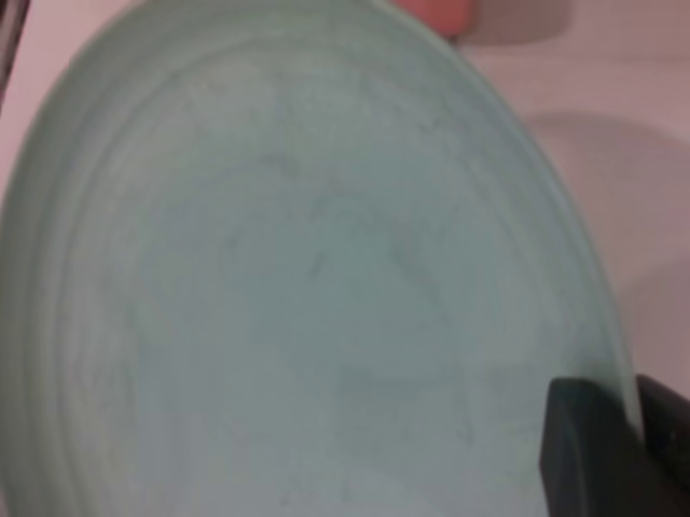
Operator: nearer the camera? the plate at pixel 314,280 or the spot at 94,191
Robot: the plate at pixel 314,280
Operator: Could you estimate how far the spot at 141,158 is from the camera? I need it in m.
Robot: 0.192 meters
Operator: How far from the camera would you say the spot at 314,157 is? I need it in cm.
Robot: 16.2 centimeters
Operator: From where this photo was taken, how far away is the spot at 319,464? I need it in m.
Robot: 0.161 meters
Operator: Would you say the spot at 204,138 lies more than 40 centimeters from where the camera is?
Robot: no
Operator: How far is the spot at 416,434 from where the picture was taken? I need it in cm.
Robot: 14.7 centimeters
